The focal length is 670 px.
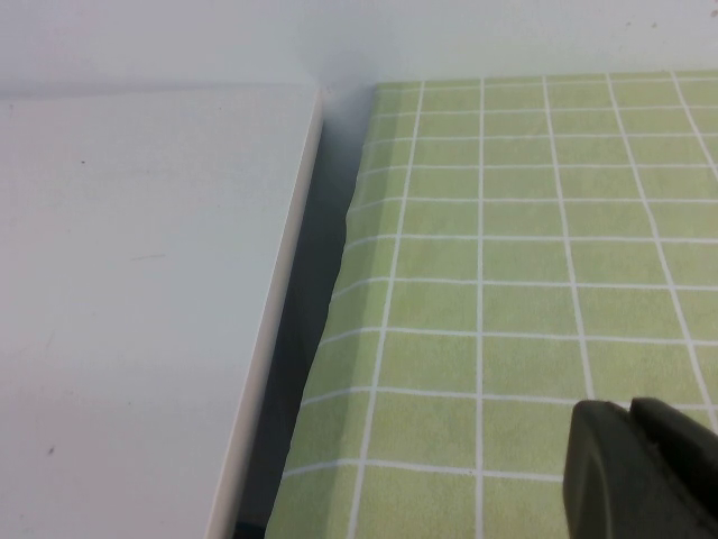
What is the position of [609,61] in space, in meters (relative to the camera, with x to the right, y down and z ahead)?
(0.202, -0.171, 0.549)

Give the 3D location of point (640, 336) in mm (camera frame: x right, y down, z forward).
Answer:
(136, 31, 329)

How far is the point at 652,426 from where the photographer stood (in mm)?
95

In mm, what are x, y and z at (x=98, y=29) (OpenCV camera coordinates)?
(-225, -208, 581)

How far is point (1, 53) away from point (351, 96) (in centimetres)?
31.8

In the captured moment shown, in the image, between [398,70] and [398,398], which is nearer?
[398,398]

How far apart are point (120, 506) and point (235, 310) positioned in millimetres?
123

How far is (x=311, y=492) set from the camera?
28.1 cm

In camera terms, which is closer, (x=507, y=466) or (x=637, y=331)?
(x=507, y=466)

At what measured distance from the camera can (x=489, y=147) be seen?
0.480 meters

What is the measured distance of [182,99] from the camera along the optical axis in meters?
0.597

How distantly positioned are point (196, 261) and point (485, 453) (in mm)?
217

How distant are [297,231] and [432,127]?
0.138 metres

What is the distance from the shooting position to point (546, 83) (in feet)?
1.798

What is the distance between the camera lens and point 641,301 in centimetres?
34.7

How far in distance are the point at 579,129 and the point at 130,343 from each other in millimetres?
338

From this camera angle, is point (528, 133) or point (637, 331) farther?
point (528, 133)

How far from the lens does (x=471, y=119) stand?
0.514 meters

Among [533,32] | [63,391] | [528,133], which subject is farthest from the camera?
[533,32]

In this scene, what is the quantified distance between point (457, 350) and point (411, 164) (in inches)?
7.15

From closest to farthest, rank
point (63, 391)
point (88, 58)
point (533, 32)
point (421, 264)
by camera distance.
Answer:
1. point (63, 391)
2. point (421, 264)
3. point (533, 32)
4. point (88, 58)

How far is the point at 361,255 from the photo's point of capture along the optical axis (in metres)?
0.403

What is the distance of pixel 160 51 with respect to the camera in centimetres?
58.6
